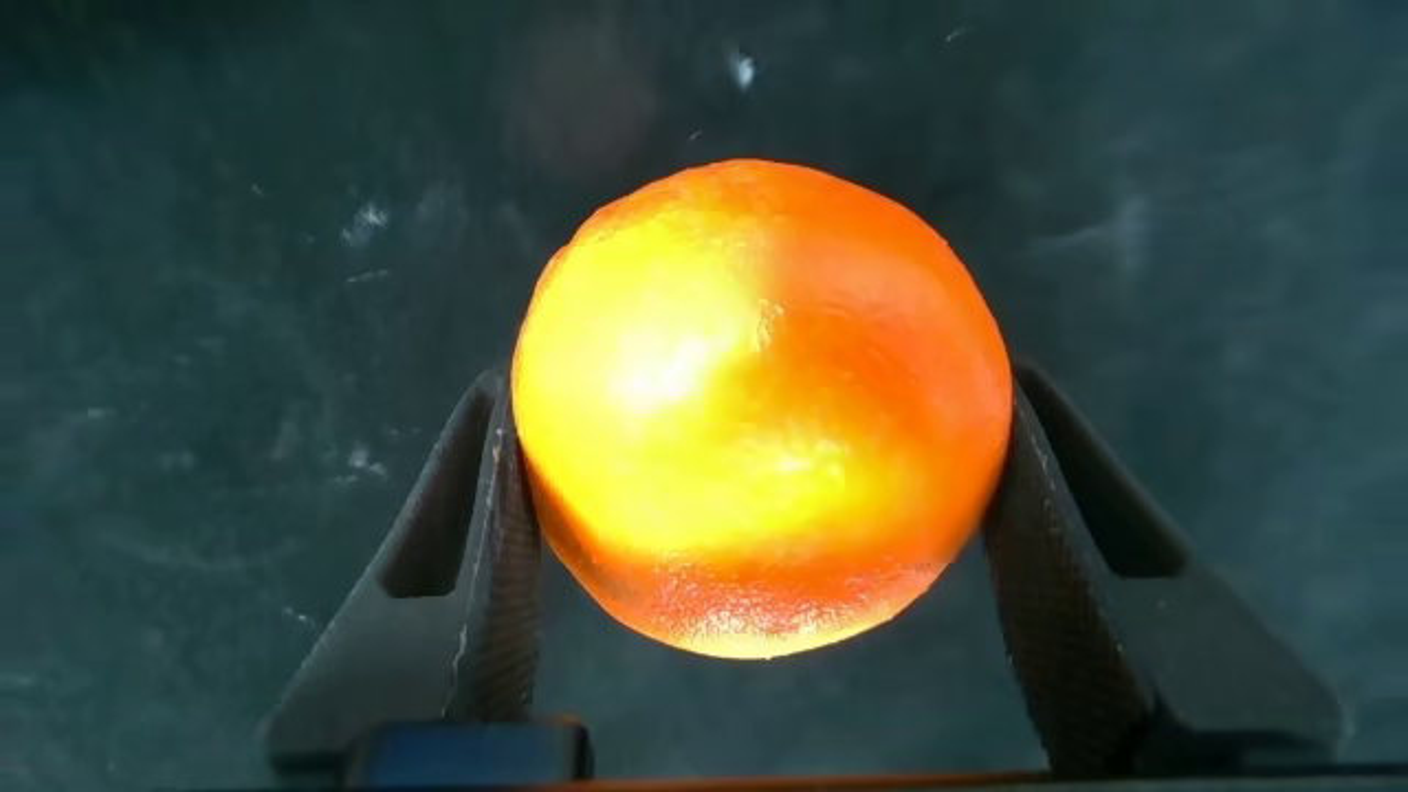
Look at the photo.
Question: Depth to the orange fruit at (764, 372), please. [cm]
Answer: 8.2cm.

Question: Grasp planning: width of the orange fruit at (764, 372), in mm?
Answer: 67mm.

